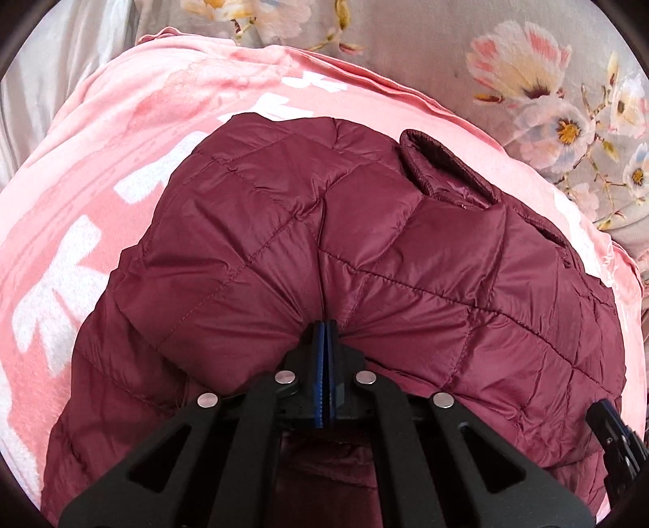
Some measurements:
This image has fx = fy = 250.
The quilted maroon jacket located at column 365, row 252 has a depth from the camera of 13.0 cm.
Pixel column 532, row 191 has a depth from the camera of 30.0 cm.
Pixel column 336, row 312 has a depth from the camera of 11.4 cm.
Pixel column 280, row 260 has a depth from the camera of 11.6 cm.
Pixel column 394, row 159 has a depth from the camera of 21.4 cm.
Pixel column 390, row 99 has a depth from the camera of 34.6 cm.
